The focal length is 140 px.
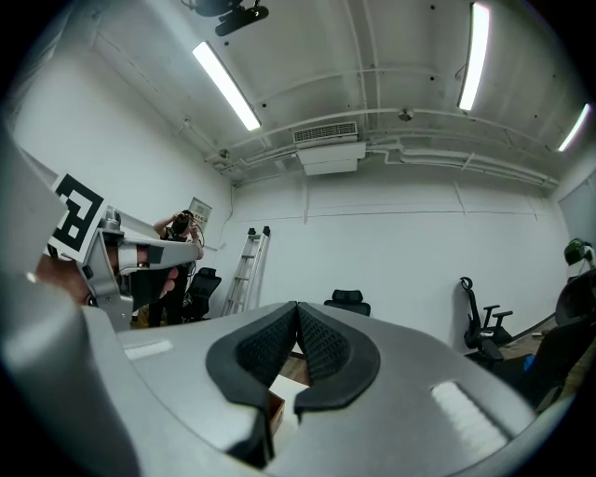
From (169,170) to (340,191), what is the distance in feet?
35.566

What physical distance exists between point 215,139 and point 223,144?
0.655 meters

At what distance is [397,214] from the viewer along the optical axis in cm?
674.9

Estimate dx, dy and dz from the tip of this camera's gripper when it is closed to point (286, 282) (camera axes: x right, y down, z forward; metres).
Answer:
(-0.411, 2.450, 7.556)

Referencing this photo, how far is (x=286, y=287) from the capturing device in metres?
7.555

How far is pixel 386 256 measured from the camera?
628.5 centimetres

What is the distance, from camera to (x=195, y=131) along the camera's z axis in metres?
6.281

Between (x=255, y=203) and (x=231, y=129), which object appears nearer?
(x=231, y=129)

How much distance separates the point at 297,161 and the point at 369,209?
6225 millimetres

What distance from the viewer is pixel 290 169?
10.446 m

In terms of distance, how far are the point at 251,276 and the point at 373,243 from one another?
6691 mm

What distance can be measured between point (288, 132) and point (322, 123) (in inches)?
90.47

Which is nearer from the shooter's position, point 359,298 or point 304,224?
point 359,298

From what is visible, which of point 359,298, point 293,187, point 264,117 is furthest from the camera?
point 293,187

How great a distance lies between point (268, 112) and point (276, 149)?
233.6 cm

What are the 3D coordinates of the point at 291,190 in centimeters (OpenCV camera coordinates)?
(-14.1, -341.7, 996.4)

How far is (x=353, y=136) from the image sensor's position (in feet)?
19.393

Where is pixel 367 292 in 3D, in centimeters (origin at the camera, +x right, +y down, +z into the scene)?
(347.4, 257.2, 603.6)

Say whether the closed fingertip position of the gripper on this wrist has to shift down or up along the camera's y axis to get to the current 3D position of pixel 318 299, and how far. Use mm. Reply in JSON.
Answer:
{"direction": "down", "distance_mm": 3047}

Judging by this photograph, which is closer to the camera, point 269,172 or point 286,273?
point 286,273

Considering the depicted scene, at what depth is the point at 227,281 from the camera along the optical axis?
29.316 feet

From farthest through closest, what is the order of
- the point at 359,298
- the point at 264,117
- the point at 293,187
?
the point at 293,187 → the point at 264,117 → the point at 359,298

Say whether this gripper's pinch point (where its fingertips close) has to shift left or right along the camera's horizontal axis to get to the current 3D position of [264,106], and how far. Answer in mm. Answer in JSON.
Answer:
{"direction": "left", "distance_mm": 1644}

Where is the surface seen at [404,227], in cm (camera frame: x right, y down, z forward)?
(584.1, -52.4, 637.8)

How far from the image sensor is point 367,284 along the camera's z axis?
20.233ft

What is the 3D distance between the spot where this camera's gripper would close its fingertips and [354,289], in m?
7.269

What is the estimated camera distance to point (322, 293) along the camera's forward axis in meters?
6.765
